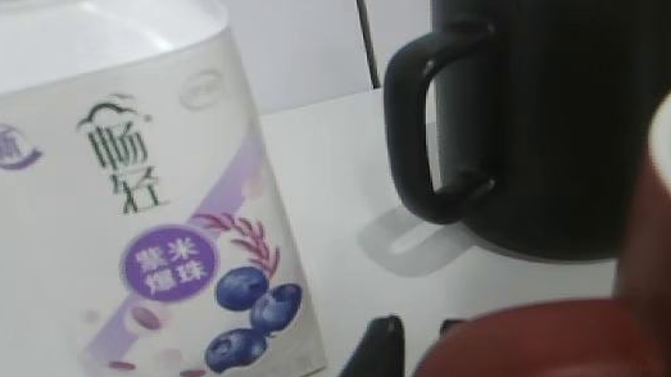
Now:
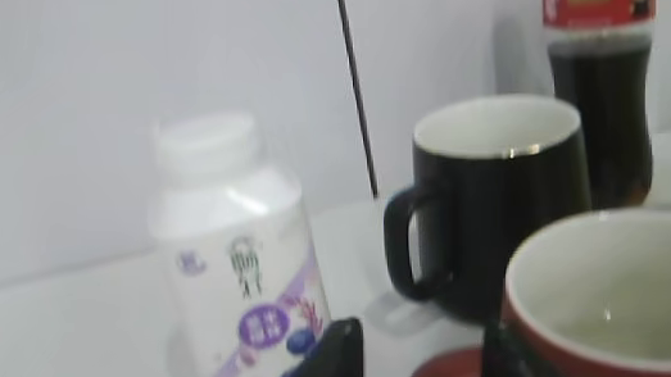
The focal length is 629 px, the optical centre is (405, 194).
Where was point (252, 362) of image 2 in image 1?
[155, 323]
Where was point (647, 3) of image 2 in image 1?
out of view
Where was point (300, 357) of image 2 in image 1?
[245, 315]
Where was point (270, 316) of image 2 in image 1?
[180, 246]
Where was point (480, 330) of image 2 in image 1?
[536, 268]
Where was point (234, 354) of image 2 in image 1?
[120, 311]
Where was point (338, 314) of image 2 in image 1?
[319, 243]
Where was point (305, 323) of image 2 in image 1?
[248, 259]
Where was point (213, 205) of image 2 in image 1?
[48, 36]
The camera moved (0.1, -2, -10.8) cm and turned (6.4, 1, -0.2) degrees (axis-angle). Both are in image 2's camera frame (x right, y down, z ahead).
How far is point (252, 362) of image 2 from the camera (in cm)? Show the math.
In image 1: (155, 323)
Lens distortion: small
Corrected for the turn = (155, 323) rotated by (-6.4, -1, 0.2) degrees = (134, 399)
Disparity in x = 134 − 252 = -118 px
Pixels from centre = 134 − 405 = -271 px
Depth = (focal length × move right − pixels from centre × move ahead) / disparity = (629 × 0.1 − (-271) × (-10.8)) / (-118) = (62.9 − 2926.8) / (-118) = -2863.9 / (-118) = 24.3 cm
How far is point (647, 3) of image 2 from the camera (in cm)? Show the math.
In image 1: out of view, so can't triangulate
Depth by eye ≈ 33.7 cm
